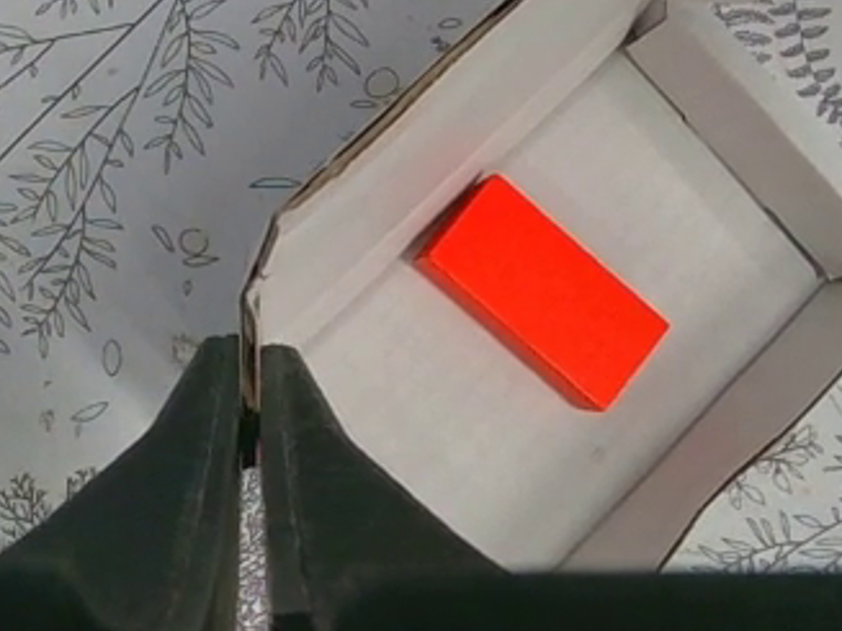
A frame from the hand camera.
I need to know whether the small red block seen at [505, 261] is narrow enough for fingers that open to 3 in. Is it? yes
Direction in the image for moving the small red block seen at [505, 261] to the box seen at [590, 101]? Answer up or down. up
